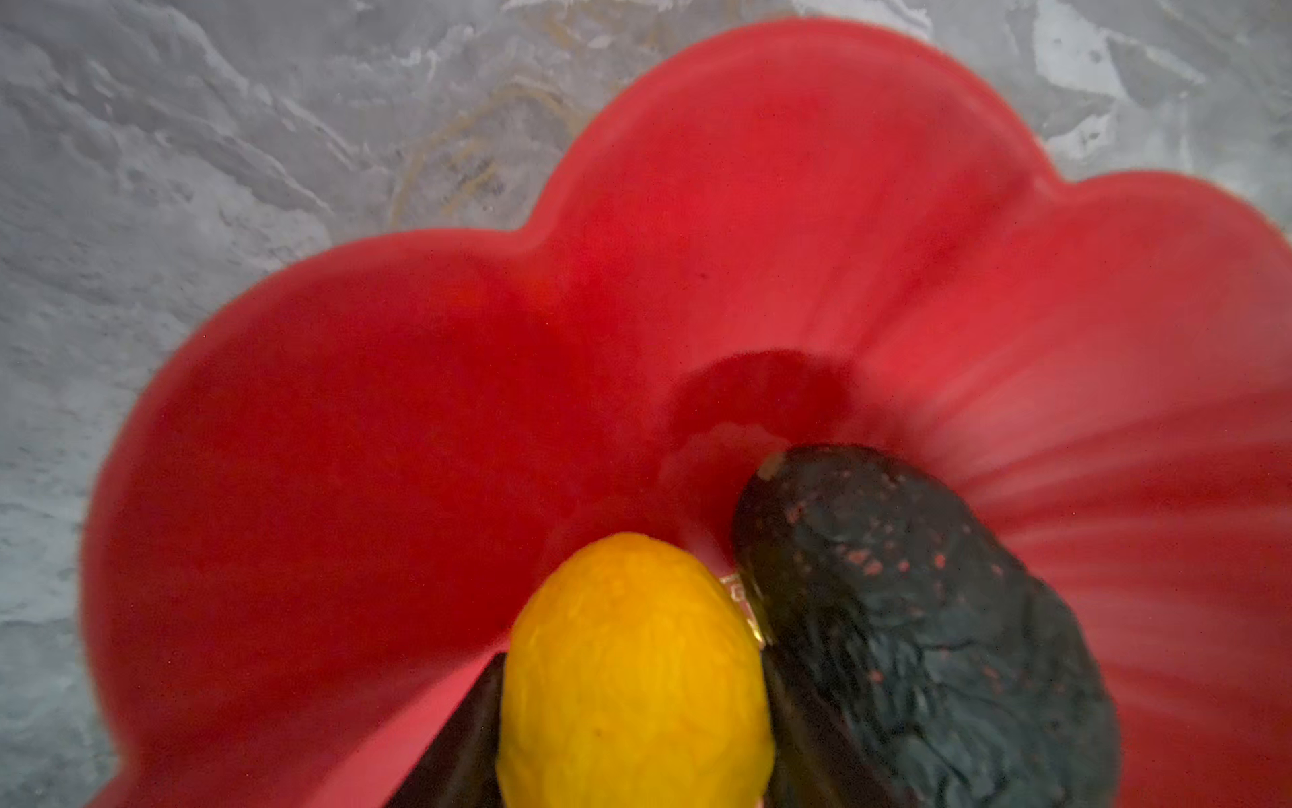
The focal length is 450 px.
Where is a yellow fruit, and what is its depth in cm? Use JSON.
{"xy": [634, 694], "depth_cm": 6.8}
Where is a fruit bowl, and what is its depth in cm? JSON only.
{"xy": [809, 250], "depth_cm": 8.6}
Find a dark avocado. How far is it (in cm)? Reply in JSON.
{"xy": [939, 649], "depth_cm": 7.4}
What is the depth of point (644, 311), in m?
0.086
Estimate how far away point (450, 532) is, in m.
0.093
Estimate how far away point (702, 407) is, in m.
0.111
